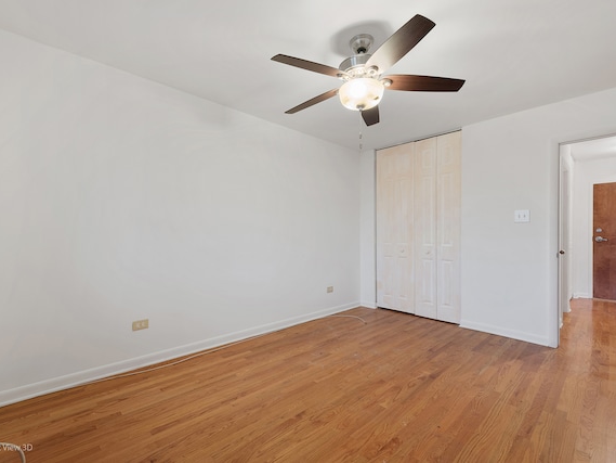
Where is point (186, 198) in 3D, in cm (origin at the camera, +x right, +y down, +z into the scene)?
(-116, -31, 274)

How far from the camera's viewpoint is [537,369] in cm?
243

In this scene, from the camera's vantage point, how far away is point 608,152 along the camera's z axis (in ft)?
14.7

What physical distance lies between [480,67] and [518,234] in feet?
5.95

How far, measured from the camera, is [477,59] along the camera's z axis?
6.99 ft

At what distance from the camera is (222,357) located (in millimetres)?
2685

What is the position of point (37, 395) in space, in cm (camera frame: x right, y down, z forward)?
(-188, 114, 199)

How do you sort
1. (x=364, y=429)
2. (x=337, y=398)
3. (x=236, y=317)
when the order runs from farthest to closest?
(x=236, y=317), (x=337, y=398), (x=364, y=429)

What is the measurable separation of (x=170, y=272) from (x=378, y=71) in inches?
91.7

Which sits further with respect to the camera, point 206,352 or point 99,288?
point 206,352

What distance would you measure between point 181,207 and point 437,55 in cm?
245

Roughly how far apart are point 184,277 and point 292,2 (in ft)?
7.57

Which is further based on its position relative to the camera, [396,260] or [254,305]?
[396,260]

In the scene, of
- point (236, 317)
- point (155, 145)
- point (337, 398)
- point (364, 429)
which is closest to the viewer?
point (364, 429)

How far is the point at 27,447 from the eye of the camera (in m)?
1.53

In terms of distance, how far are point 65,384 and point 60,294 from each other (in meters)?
0.66

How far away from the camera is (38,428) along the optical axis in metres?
1.67

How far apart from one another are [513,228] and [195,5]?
3.48 m

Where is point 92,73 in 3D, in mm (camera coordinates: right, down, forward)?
(-1673, -1226, 2223)

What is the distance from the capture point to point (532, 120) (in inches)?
119

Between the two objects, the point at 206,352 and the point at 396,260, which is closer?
the point at 206,352

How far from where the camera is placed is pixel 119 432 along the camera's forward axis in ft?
5.45

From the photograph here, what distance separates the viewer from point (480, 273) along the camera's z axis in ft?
11.0
